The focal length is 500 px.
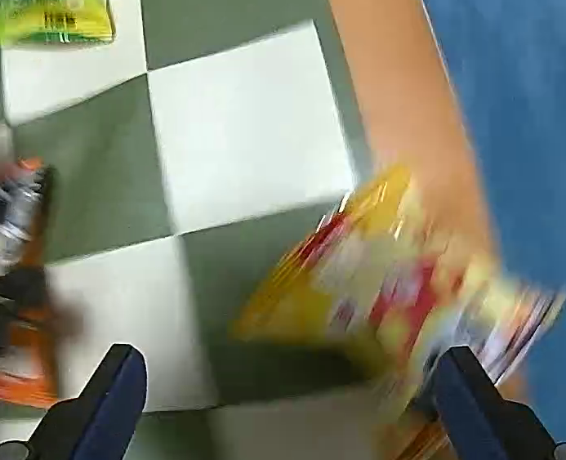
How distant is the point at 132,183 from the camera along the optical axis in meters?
0.19

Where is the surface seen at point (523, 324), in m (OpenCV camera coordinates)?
(0.071, 0.028, 0.136)

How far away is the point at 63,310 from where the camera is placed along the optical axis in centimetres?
18.9

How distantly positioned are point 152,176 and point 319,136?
0.07 meters

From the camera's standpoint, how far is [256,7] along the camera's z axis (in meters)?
0.19

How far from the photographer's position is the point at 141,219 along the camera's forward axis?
18.9 cm

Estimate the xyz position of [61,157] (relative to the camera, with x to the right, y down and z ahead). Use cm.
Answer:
(-9.3, -3.0, 19.8)

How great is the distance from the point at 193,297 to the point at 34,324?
6.5 cm

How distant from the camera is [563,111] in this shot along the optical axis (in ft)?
0.54

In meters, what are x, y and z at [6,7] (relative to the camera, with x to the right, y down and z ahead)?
(-0.131, -0.104, 0.197)

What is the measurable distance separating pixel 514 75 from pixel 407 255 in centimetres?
8.5

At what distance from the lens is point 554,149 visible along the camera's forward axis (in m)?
0.17

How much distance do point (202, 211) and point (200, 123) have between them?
0.03 meters

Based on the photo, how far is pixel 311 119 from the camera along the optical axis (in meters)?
0.19

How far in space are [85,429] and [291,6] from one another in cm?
17.0

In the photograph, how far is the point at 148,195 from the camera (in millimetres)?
190

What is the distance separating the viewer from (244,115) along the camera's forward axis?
0.19 meters

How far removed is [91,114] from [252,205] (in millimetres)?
79
